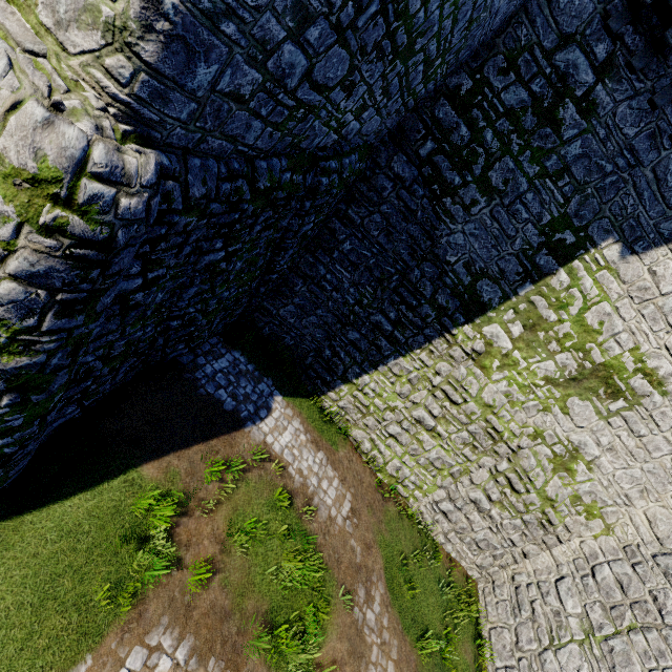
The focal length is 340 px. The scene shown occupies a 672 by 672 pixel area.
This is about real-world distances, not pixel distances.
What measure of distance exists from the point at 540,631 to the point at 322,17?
54.0 ft

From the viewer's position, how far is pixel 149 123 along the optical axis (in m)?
3.31

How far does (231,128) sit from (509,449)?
12423mm

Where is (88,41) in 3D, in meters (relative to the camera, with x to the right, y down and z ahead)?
(-2.04, -2.43, 2.77)

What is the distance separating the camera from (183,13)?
271cm

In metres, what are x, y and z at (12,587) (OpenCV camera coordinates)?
(-4.49, 3.48, 4.66)

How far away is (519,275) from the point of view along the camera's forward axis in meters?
10.0

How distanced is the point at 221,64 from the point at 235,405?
7.29m

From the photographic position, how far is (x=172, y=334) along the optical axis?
7.05 m

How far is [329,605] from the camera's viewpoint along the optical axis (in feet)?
25.9

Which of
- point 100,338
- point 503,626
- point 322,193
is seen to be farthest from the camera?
point 503,626

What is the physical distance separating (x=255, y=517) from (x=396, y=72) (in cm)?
957

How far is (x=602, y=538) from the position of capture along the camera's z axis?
11828 mm

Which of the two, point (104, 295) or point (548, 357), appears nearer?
point (104, 295)

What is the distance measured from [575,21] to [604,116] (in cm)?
222

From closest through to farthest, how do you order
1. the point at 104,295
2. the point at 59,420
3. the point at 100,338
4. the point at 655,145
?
the point at 104,295
the point at 100,338
the point at 59,420
the point at 655,145

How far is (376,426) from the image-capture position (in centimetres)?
1201

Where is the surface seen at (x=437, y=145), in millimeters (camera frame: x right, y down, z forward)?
(2834, -5331, 9398)

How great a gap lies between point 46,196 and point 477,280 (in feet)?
33.4

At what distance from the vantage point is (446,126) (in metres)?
9.19

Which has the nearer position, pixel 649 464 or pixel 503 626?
pixel 649 464

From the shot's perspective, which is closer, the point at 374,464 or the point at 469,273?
the point at 469,273

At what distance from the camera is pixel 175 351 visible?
25.6ft
